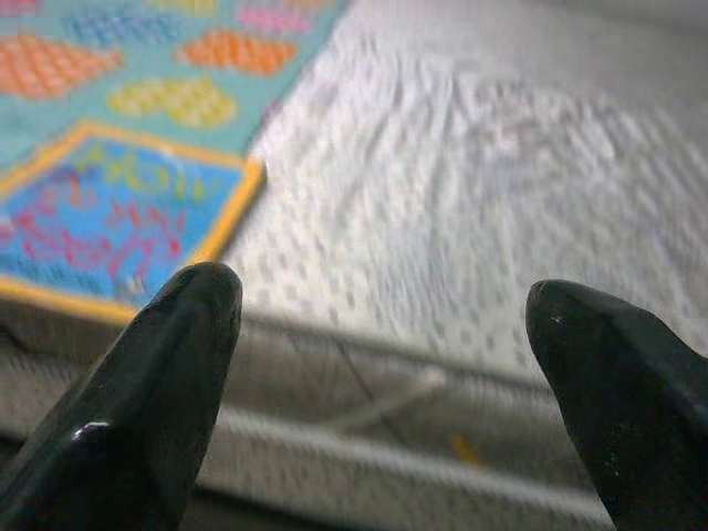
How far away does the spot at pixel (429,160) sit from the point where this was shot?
I'd say 45 centimeters.
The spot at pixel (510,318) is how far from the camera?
The spot at pixel (510,318) sits about 30 centimeters away.
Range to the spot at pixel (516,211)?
40 centimeters.
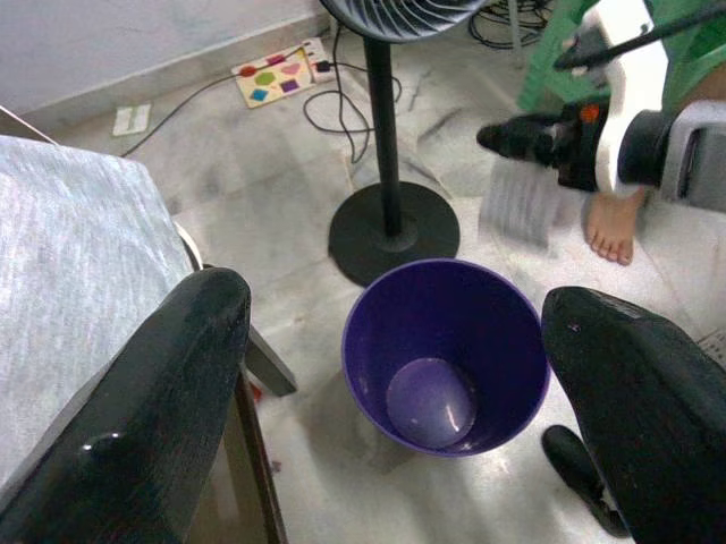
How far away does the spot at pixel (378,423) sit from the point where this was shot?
I'd say 55 centimeters.
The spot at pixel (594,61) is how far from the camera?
The spot at pixel (594,61) sits about 26 centimeters away.
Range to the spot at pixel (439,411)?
82 centimeters.
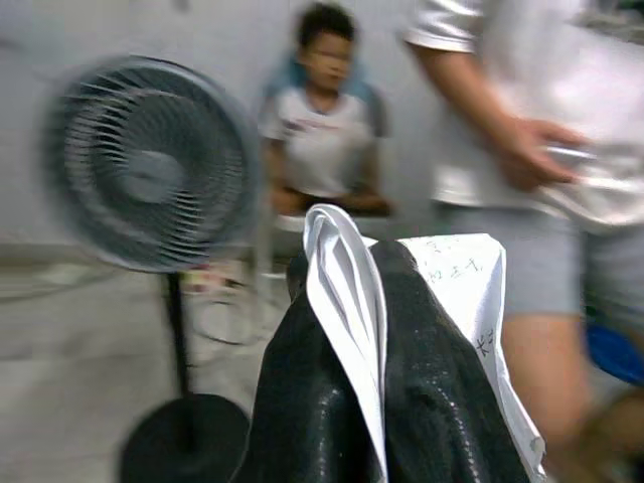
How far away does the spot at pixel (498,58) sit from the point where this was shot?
I'd say 62 centimeters.
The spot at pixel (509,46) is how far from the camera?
The spot at pixel (509,46) sits about 61 centimeters away.
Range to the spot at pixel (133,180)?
49 centimeters.
